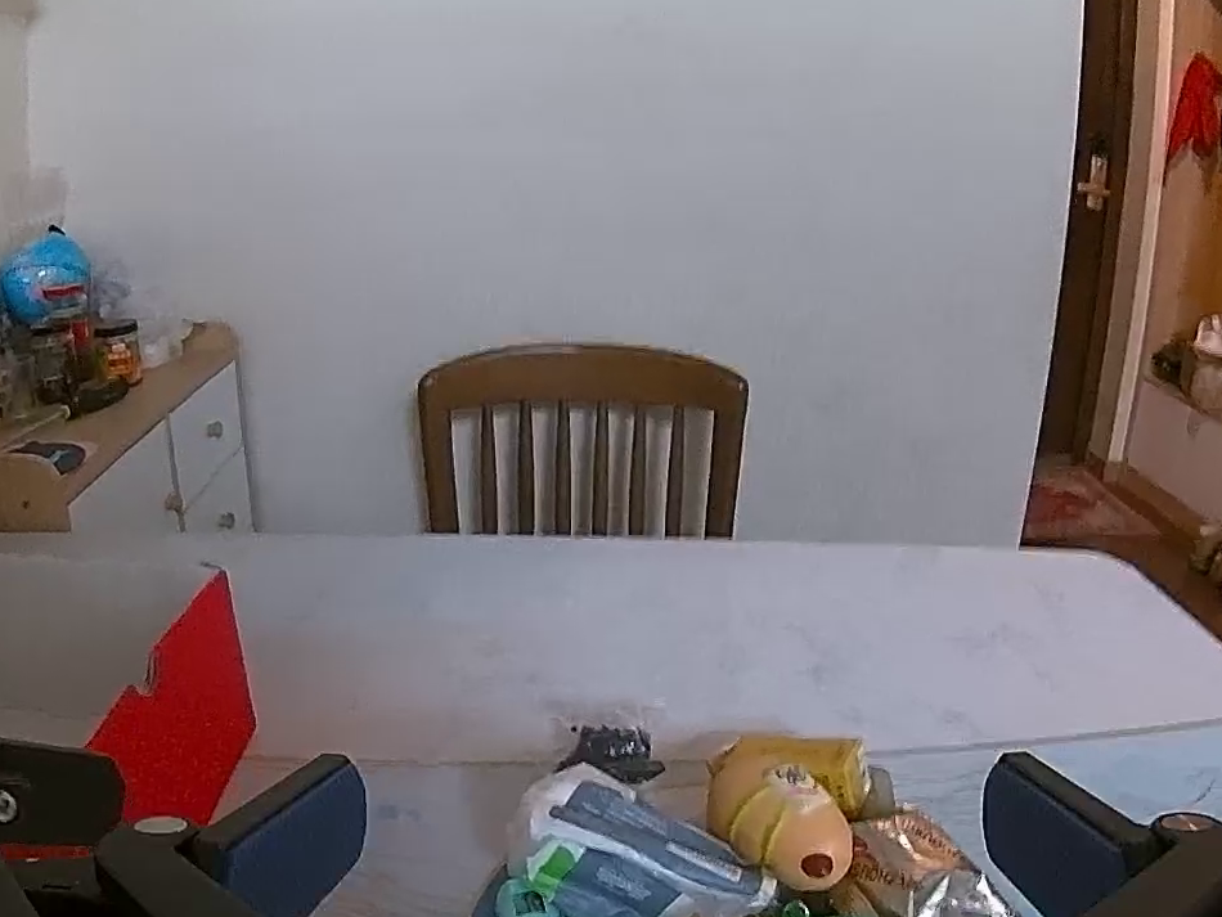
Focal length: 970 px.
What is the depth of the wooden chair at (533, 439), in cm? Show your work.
True span ~ 45.2 cm
Endpoints: (417, 437), (745, 444)
Span in the image = sqrt((745 - 417)**2 + (444 - 437)**2) = 328 px
Distance from the camera = focal length * true span / span in the image = 970 * 45.2 / 328 = 133.7 cm
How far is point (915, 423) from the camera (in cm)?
151.7
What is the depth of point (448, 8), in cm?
118.7
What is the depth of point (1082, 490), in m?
3.083
